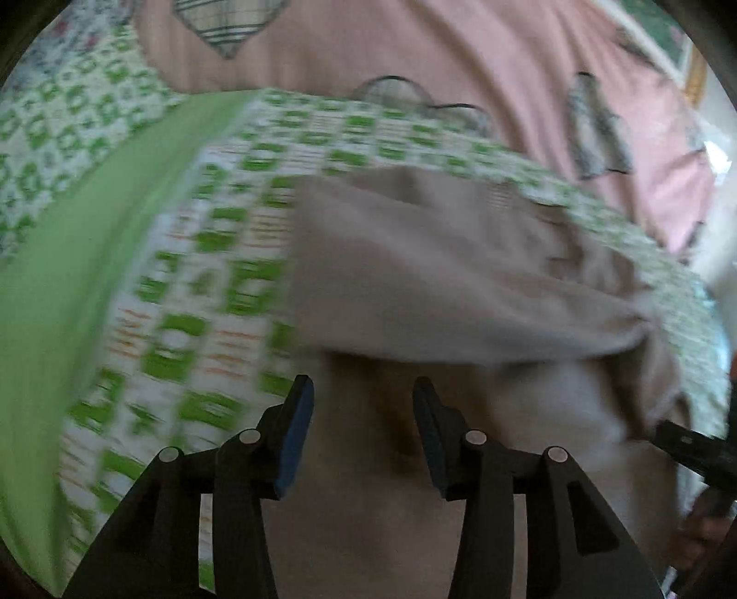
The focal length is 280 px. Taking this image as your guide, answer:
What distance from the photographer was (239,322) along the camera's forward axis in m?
0.167

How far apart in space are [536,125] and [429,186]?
28.4cm

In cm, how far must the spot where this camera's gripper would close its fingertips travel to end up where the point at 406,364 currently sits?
3.8

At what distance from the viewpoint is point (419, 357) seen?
0.152 metres

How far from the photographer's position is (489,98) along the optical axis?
29.4cm

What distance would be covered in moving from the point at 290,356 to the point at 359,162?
209mm

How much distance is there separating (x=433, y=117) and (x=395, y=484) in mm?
429

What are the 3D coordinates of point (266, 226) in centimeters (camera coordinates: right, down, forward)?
(-7.5, -6.5, 20.9)

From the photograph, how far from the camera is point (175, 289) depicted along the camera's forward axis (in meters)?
0.170

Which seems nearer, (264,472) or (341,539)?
(264,472)

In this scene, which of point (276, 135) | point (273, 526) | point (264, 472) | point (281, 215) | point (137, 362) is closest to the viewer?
point (264, 472)

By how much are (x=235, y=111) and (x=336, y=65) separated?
152 millimetres

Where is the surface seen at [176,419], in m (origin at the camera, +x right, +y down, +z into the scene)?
(-0.104, 0.062, 0.125)

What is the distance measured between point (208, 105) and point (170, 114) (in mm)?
73

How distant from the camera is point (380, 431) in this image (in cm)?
14.1

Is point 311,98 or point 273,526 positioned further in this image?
point 311,98

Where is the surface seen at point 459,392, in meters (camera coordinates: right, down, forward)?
(0.057, 0.049, 0.156)

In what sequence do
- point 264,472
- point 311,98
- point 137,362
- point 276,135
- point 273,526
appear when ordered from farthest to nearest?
point 311,98
point 276,135
point 137,362
point 273,526
point 264,472

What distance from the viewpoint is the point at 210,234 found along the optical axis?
7.81 inches

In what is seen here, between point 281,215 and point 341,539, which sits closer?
point 341,539

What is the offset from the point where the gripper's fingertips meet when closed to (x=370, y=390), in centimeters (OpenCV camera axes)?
(0.4, 0.9, 2.1)

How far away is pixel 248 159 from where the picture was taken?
24.1cm

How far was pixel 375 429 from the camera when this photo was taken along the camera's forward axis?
141 millimetres

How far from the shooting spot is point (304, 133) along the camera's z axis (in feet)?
0.917

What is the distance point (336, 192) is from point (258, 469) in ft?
0.628

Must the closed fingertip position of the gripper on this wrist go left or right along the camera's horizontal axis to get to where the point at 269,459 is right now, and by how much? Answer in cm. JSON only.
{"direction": "left", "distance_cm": 2.6}

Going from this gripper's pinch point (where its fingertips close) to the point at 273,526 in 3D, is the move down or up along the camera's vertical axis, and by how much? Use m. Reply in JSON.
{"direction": "down", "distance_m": 0.073}
